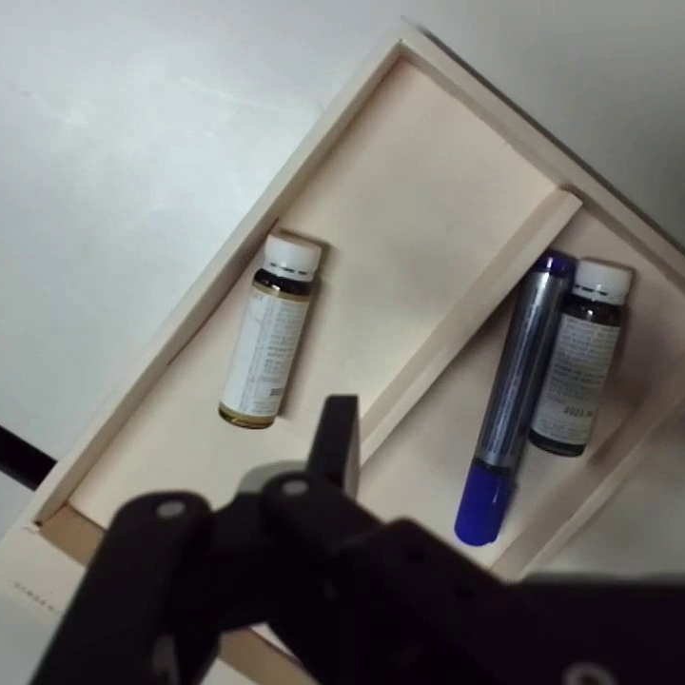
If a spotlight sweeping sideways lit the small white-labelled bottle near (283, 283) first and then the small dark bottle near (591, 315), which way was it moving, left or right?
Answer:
Right
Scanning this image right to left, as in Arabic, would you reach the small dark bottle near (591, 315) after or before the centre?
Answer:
Before
